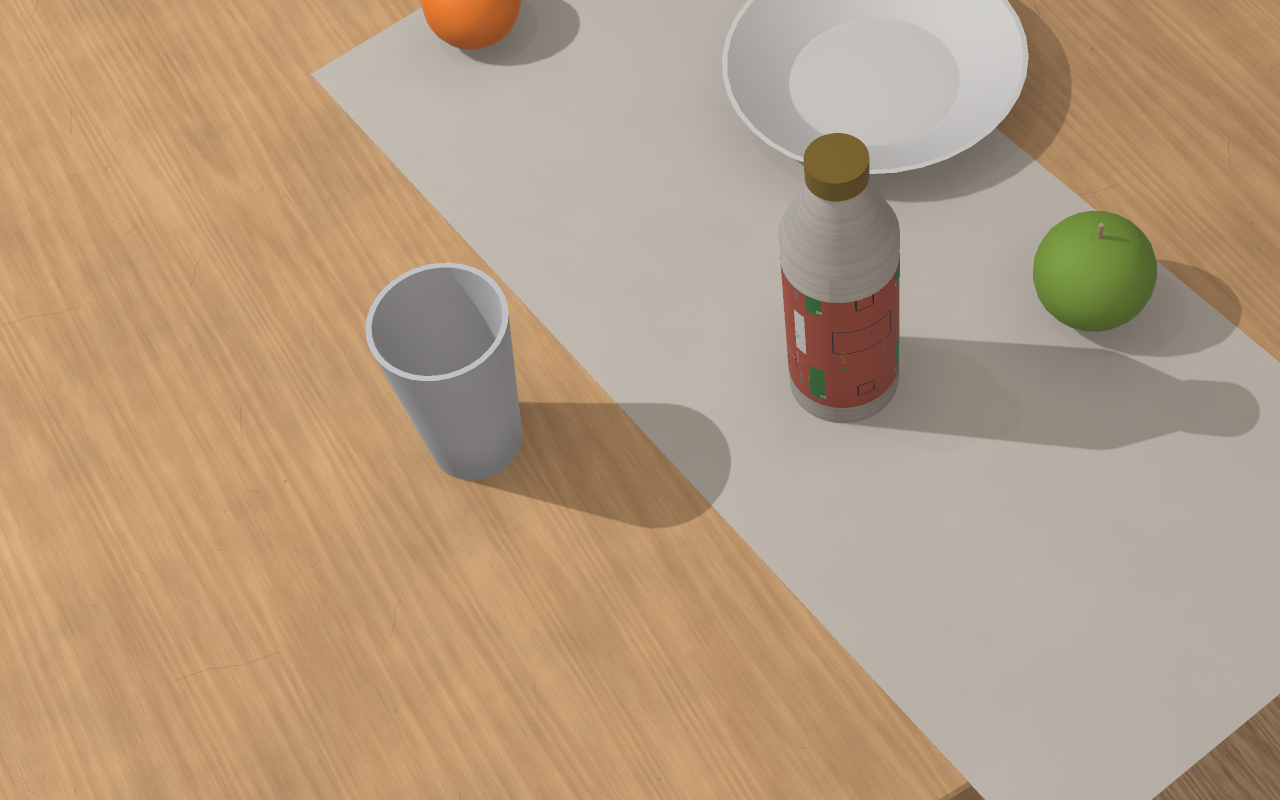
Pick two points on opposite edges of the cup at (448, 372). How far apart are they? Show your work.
Physical span: about 6.4 cm
Edge pixels: (387, 379), (514, 365)
Apparent span = sqrt((514 - 387)^2 + (379 - 365)^2) = 128 px
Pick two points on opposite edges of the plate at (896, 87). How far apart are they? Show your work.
Physical span: about 17.0 cm
Edge pixels: (725, 87), (1022, 87)
Apparent span = 1022 - 725 = 297 px
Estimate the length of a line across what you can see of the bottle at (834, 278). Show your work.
Physical span: about 5.6 cm
Edge pixels: (782, 278), (899, 278)
Apparent span = 899 - 782 = 117 px
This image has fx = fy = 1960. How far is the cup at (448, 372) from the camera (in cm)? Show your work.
Depth = focal length * physical span / apparent span = 1960 * 6.4 / 128 = 98.0 cm
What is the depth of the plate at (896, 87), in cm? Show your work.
Depth = focal length * physical span / apparent span = 1960 * 17.0 / 297 = 112.2 cm
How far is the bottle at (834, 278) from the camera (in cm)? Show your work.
Depth = focal length * physical span / apparent span = 1960 * 5.6 / 117 = 93.8 cm
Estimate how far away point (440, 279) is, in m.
0.99
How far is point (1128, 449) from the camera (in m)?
1.01
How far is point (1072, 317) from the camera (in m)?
1.02
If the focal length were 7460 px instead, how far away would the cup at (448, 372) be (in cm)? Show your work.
Depth = focal length * physical span / apparent span = 7460 * 6.4 / 128 = 373.0 cm
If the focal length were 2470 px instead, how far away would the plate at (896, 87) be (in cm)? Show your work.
Depth = focal length * physical span / apparent span = 2470 * 17.0 / 297 = 141.4 cm
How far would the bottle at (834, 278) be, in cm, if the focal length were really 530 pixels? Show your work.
Depth = focal length * physical span / apparent span = 530 * 5.6 / 117 = 25.4 cm
